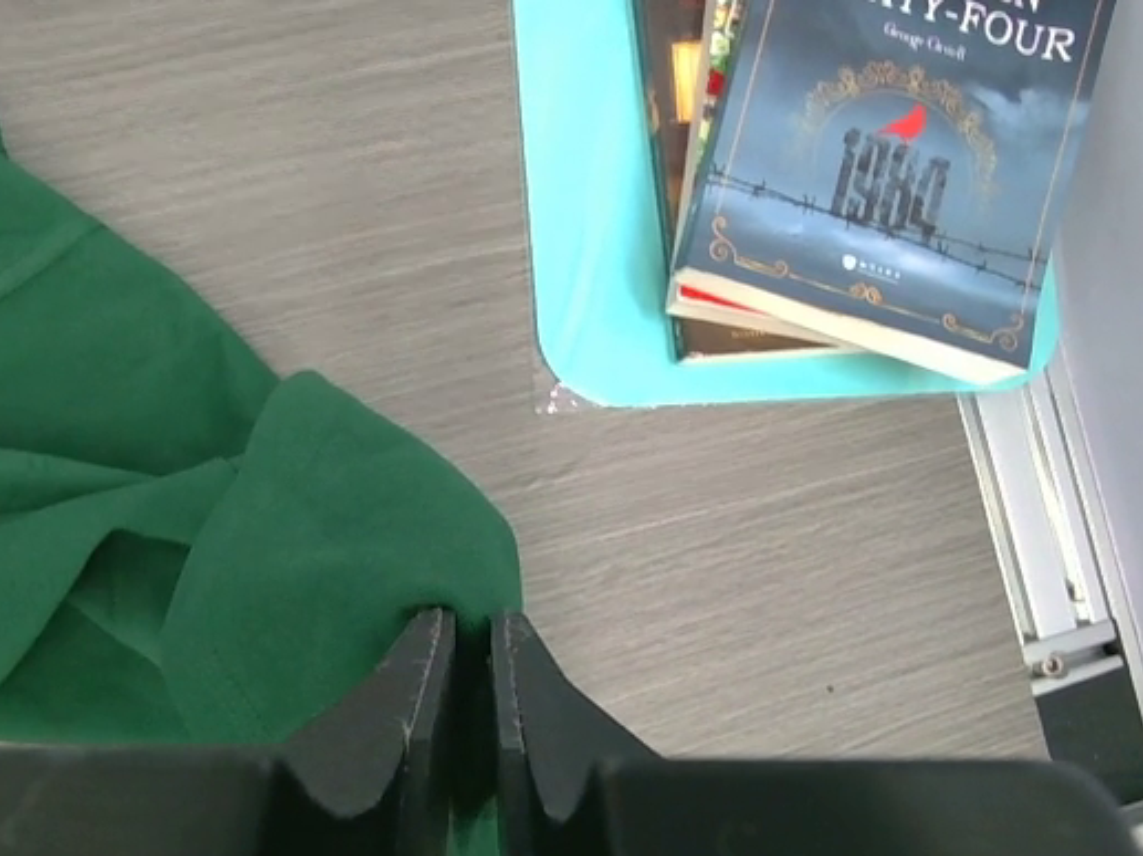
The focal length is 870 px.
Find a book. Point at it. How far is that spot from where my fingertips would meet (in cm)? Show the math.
Where the fingertips would meet: pixel (471, 635), depth ≈ 14.9 cm
Book: pixel (878, 197), depth ≈ 34.3 cm
Forward = object depth − fingertip depth = 34.3 − 14.9 = 19.4 cm
Right of the fingertips ≈ 15.9 cm
Down from the fingertips ≈ -15.1 cm
Straight-line distance = √(forward² + right² + down²) = √(19.4² + 15.9² + (-15.1)²) = 29.3 cm
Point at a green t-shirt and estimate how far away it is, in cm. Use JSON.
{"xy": [69, 525], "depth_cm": 31.1}
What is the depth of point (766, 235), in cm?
33.7
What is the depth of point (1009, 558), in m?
0.406
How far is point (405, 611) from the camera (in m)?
0.145
